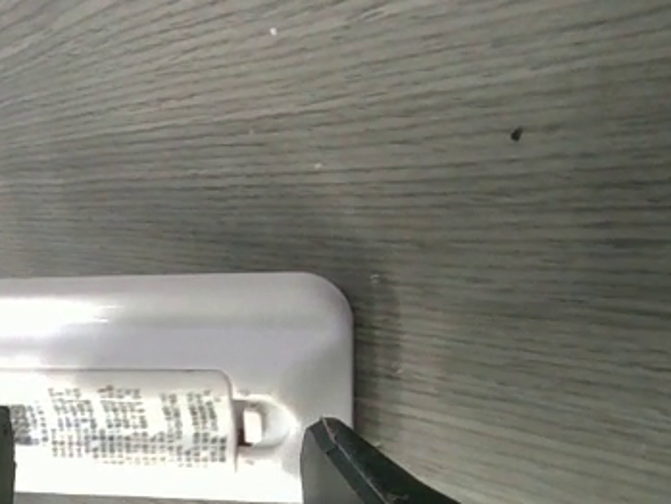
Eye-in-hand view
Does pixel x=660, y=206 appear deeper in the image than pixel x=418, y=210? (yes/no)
No.
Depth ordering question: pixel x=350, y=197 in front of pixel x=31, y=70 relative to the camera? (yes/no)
Yes.
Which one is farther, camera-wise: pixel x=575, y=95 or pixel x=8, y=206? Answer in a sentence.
Of the two, pixel x=575, y=95 and pixel x=8, y=206, the farther is pixel x=8, y=206.
